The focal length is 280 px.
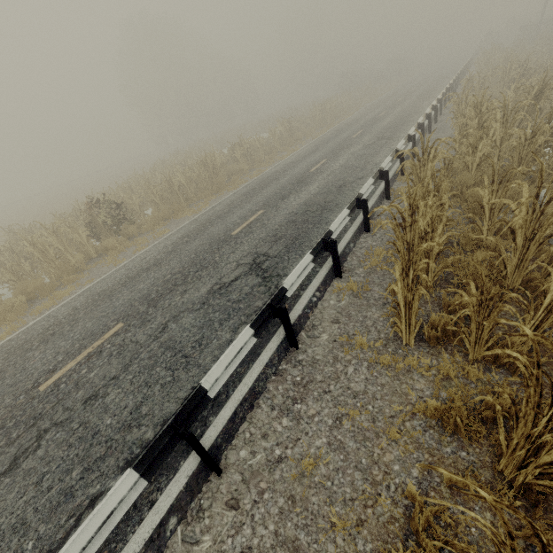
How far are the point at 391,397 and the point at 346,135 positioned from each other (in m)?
17.7

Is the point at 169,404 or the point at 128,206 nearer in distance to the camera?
the point at 169,404

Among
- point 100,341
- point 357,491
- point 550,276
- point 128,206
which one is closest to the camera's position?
point 357,491

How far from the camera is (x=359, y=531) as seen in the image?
103 inches

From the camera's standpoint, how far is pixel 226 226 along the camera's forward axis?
9674 mm

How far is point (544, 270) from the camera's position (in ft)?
14.5

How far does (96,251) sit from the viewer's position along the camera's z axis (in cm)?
1201

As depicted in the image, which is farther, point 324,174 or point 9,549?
point 324,174

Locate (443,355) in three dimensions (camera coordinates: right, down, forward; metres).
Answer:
(2.22, 1.05, 3.78)

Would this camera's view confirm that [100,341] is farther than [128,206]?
No

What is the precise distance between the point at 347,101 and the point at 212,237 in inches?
1202

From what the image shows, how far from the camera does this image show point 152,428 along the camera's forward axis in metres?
3.86

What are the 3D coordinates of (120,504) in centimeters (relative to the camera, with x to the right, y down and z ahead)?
(-148, 216, 266)

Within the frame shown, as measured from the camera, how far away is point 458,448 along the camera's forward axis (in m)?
2.95

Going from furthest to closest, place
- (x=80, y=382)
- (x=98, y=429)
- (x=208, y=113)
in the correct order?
(x=208, y=113)
(x=80, y=382)
(x=98, y=429)

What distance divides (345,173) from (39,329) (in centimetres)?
1105

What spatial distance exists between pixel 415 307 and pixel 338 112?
29831mm

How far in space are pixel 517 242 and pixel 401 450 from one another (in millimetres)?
3410

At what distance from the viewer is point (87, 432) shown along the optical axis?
13.3 feet

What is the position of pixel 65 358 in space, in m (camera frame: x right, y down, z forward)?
(-4.28, 1.66, 5.68)

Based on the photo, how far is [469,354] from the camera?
379 centimetres
